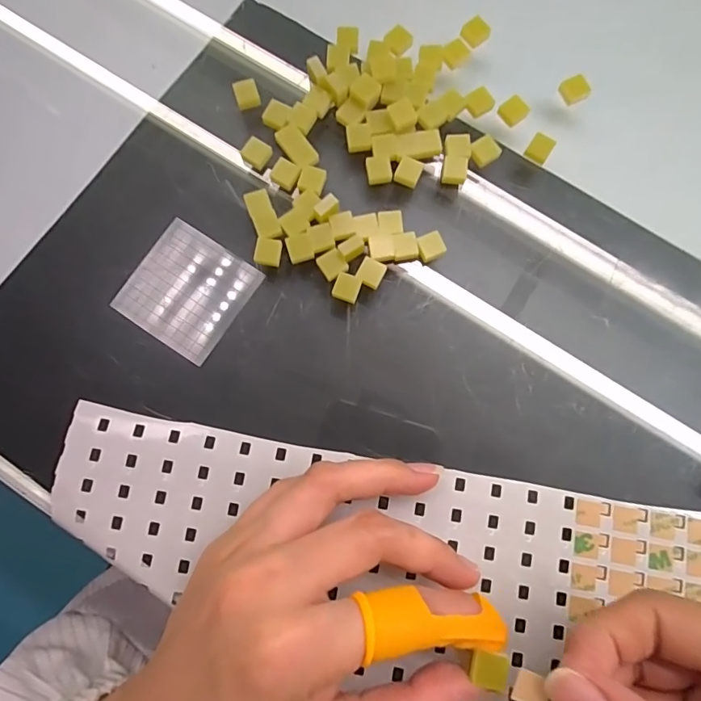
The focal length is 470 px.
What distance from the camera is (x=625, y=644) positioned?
0.143m

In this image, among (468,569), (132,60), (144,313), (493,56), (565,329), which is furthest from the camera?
(144,313)

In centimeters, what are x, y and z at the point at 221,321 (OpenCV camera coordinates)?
(-68.4, -15.2, 250.6)

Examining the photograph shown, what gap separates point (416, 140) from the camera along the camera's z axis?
212 mm

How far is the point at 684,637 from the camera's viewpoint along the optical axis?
13.8 cm

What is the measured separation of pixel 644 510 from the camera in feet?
0.614

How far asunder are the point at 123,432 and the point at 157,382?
2155mm

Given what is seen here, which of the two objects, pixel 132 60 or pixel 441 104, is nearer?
pixel 441 104

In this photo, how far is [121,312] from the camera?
7.964 feet

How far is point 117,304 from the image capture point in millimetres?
2433

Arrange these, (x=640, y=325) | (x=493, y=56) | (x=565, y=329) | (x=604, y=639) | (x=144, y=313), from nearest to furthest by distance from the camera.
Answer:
(x=604, y=639) → (x=640, y=325) → (x=565, y=329) → (x=493, y=56) → (x=144, y=313)

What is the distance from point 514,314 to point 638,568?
0.849 metres

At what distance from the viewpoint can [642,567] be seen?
0.184 meters

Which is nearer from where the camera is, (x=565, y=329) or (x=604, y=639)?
(x=604, y=639)

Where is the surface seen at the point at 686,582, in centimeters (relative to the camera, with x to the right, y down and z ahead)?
(13.0, 9.0, 18.2)

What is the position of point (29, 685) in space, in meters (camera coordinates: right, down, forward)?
(-0.135, 0.141, 0.199)

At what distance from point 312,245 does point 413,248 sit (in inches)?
1.70

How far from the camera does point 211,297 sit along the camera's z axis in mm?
2482

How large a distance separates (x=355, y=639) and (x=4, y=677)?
0.590 ft

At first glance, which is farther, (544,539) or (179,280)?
(179,280)

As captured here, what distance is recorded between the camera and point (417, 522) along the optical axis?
18.6 centimetres

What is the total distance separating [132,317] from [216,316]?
1.405 feet

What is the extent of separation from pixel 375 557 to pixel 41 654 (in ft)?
0.573
